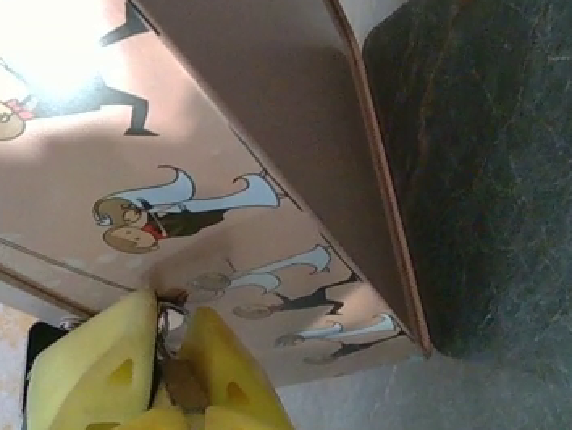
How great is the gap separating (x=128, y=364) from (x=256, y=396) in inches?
1.03

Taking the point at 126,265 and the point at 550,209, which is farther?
the point at 550,209

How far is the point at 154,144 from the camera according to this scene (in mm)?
109

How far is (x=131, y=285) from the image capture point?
0.151 m

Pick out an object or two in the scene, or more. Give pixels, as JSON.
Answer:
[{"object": "key", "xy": [165, 322]}]

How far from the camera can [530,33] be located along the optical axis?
0.620ft

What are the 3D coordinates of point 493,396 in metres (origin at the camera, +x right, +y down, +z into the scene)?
(0.066, 0.059, 0.215)

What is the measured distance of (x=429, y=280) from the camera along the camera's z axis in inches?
10.29

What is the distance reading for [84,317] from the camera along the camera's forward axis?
0.163m

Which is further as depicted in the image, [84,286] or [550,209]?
[550,209]

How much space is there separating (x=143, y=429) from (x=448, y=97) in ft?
0.623

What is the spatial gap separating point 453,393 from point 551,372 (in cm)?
6.5

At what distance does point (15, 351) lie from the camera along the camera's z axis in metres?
0.696

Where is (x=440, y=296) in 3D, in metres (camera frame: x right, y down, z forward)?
(0.058, 0.031, 0.252)

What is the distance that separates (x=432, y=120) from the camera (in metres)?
0.254

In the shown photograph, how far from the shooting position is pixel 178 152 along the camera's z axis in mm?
112

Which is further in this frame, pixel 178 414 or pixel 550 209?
pixel 550 209

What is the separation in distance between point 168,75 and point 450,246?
0.555 ft
